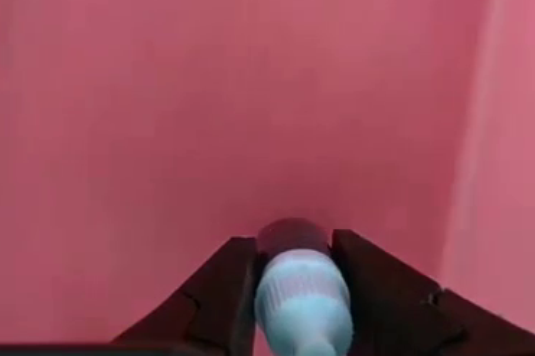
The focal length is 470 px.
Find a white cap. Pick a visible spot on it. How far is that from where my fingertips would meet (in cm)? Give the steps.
Where the fingertips would meet: pixel (293, 247), depth ≈ 10.9 cm
White cap: pixel (302, 293), depth ≈ 7.6 cm
Forward = object depth - fingertip depth = 7.6 - 10.9 = -3.3 cm
Right of the fingertips ≈ -0.2 cm
Down from the fingertips ≈ 0.2 cm
Total distance = sqrt(forward^2 + right^2 + down^2) = sqrt((-3.3)^2 + (-0.2)^2 + 0.2^2) = 3.3 cm
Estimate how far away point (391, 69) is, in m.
0.11
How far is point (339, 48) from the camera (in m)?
0.10
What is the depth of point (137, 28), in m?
0.10
